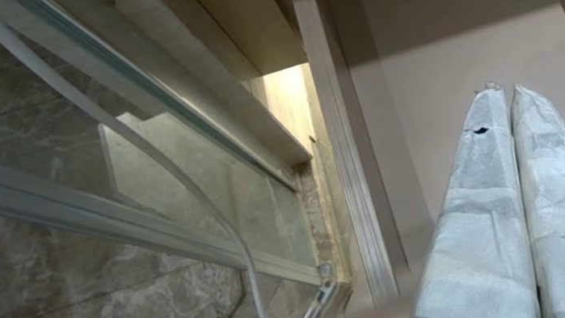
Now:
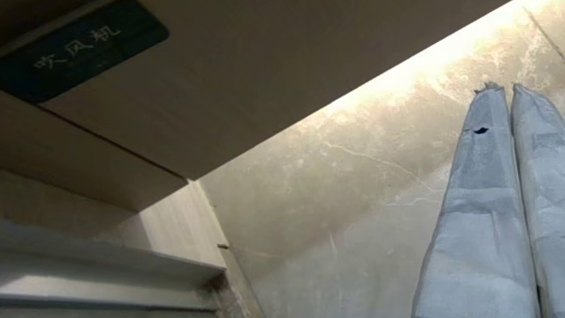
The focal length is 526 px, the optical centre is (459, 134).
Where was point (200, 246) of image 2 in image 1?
[298, 129]
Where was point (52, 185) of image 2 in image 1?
[213, 20]
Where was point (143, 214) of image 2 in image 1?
[266, 79]
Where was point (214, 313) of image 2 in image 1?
[295, 194]
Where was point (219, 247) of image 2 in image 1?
[309, 138]
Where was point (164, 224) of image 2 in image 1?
[277, 96]
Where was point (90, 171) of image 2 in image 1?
[244, 18]
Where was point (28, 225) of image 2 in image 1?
[199, 40]
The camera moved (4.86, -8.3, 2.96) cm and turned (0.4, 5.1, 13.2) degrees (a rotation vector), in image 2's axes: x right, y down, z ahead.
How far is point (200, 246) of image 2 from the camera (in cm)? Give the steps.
In image 1: (298, 129)
Lens distortion: small
With the camera's turn undone = (298, 129) rotated by (-0.4, -5.1, -13.2) degrees = (249, 176)
Shift in y = 176 - 246 = -70 px
Pixels from centre = 176 - 134 = 42 px
Depth = (focal length * move down - pixels from centre * move ahead) / shift = (526 * (-8.3) - 42 * 2.96) / (-70) = (-4365.8 - 124.32) / (-70) = -4490.12 / (-70) = 64.1 cm
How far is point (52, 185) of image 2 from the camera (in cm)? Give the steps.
In image 1: (213, 20)
Lens distortion: small
With the camera's turn undone = (213, 20) rotated by (-0.4, -5.1, -13.2) degrees = (133, 86)
Shift in y = 86 - 185 = -99 px
Pixels from centre = 86 - 134 = -48 px
Depth = (focal length * move down - pixels from centre * move ahead) / shift = (526 * (-8.3) - (-48) * 2.96) / (-99) = (-4365.8 - (-142.08)) / (-99) = -4223.72 / (-99) = 42.7 cm
